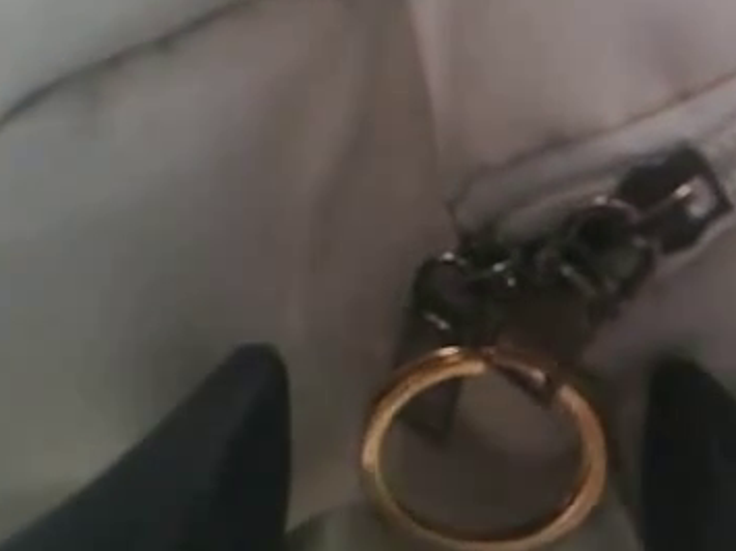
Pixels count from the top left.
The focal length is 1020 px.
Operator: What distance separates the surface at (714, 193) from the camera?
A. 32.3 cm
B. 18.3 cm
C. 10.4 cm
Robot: C
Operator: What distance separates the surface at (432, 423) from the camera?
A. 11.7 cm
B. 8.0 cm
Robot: A
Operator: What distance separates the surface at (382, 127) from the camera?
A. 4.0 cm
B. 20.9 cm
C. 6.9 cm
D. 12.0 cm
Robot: D
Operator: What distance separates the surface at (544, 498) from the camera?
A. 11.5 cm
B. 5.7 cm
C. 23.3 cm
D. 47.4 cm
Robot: A
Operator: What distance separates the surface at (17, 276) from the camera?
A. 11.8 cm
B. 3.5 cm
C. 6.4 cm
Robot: A
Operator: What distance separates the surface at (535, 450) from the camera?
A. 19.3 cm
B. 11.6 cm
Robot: B
